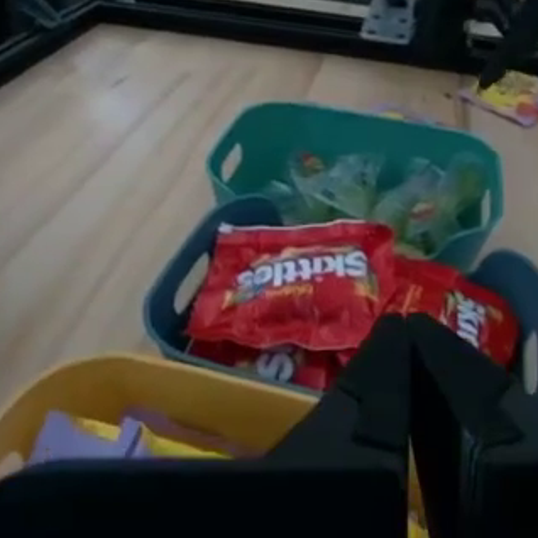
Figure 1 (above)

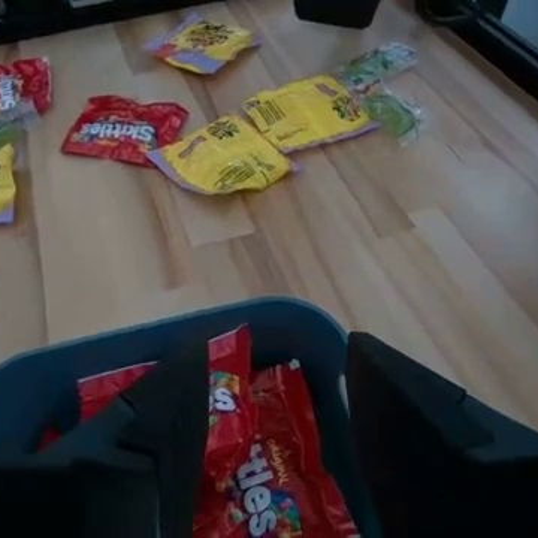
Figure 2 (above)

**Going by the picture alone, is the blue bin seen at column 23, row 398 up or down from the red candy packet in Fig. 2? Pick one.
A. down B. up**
A

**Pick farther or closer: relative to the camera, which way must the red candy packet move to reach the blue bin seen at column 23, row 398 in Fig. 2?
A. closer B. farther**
A

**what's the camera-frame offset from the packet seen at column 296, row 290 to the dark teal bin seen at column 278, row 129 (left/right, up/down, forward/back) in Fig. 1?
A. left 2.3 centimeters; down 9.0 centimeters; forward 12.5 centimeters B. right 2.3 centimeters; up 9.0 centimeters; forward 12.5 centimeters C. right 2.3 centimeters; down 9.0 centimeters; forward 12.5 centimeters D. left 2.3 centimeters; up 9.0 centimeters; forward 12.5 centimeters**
D

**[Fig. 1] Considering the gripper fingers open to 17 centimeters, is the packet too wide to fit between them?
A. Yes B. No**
B

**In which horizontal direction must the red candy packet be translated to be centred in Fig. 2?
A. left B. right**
B

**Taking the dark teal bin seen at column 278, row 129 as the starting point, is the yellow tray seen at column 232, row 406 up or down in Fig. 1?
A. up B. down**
B

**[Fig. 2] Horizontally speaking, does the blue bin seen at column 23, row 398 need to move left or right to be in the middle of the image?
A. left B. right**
B

